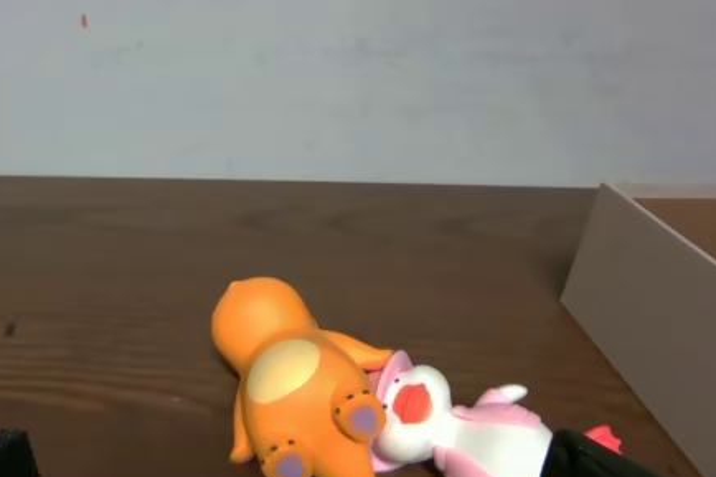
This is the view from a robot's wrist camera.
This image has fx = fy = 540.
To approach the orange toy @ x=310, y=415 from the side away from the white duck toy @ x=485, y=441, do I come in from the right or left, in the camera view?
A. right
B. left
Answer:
B
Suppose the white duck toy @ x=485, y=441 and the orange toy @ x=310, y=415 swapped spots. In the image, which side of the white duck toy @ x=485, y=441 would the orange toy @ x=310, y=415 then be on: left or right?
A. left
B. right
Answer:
B
